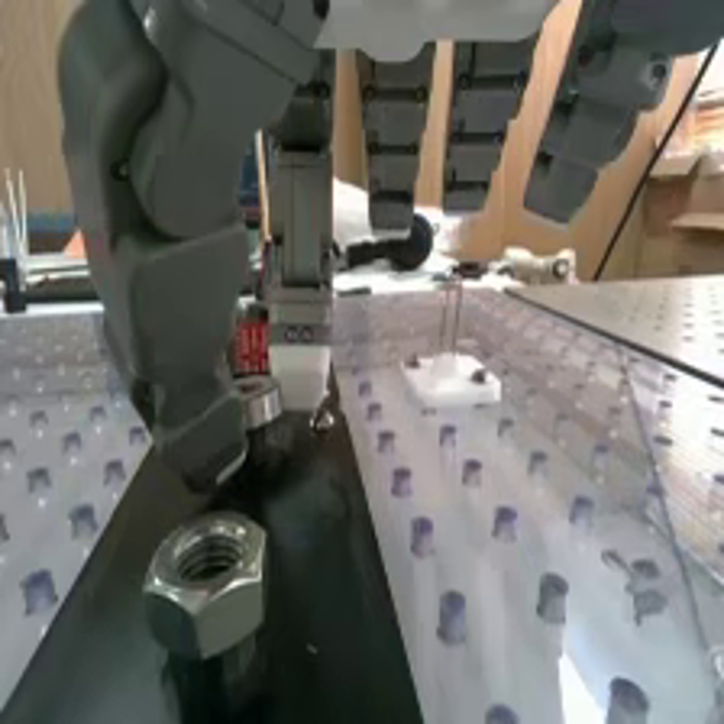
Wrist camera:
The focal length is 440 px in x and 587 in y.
Question: Is the black bar at (318, 573) more in the foreground than the bearing at (260, 402)? Yes or no?
Answer: Yes

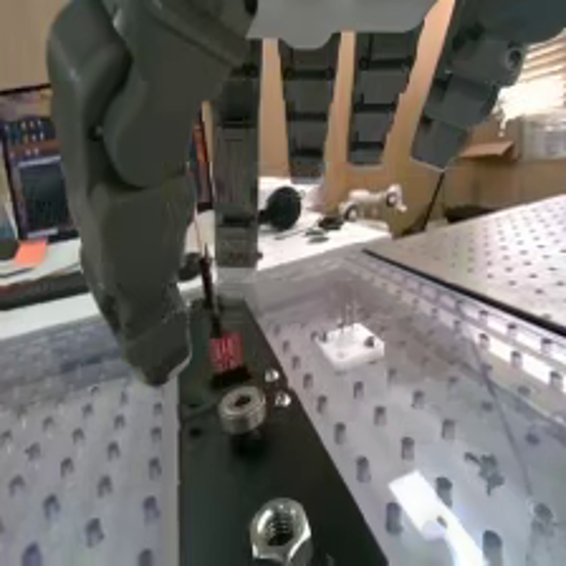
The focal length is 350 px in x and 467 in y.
Question: Is the hex nut at (281, 529) more in the foreground than the spot at pixel (408, 304)? Yes or no?
Answer: Yes

